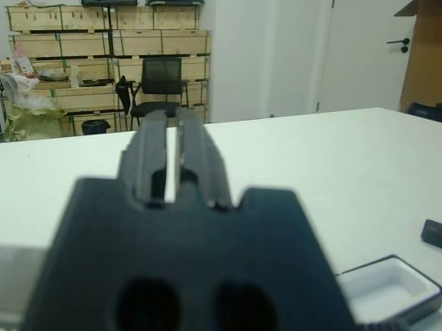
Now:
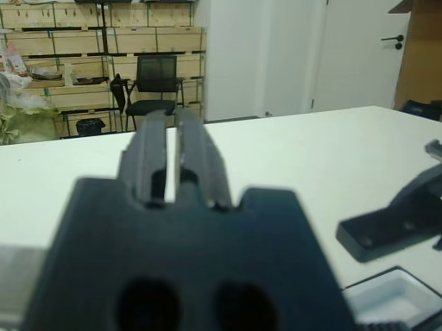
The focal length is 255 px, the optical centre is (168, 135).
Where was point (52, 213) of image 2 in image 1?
[60, 204]
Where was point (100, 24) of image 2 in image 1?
[106, 27]
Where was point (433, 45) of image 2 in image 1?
[439, 48]
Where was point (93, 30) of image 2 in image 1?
[99, 33]
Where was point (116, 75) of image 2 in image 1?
[122, 77]
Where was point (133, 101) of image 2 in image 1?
[138, 102]
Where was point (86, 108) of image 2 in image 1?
[92, 109]
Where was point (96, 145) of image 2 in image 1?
[99, 144]
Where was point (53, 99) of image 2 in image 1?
[59, 100]
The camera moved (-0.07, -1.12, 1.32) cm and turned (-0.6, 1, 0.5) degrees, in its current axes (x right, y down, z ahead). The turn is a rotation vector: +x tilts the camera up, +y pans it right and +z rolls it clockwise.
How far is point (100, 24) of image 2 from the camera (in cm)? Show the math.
Match in image 1: (106, 27)
Lens distortion: small
With the camera's turn undone = (106, 27) rotated by (0.6, -1, -0.5) degrees = (100, 24)
Disparity in x = 100 − 100 = 0 px, too small to triangulate
Depth by eye ≈ 263.5 cm
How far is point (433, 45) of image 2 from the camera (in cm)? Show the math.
Match in image 1: (439, 48)
Lens distortion: too large to triangulate
Depth by eye ≈ 159.4 cm
